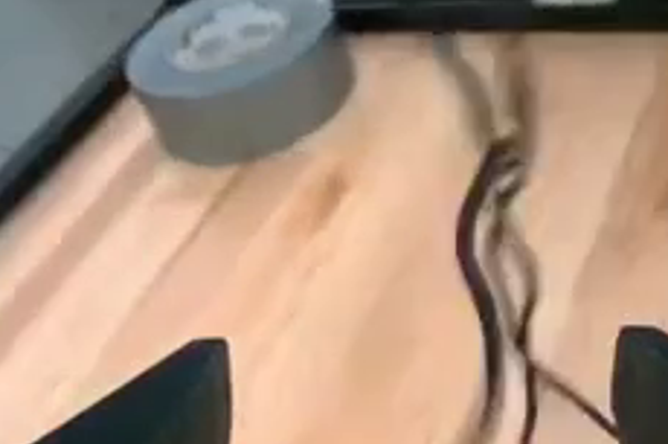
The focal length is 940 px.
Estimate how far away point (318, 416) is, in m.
0.403
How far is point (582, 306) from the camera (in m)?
0.407
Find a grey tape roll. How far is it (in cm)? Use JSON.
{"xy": [239, 65], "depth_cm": 55.4}
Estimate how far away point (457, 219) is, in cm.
47.2
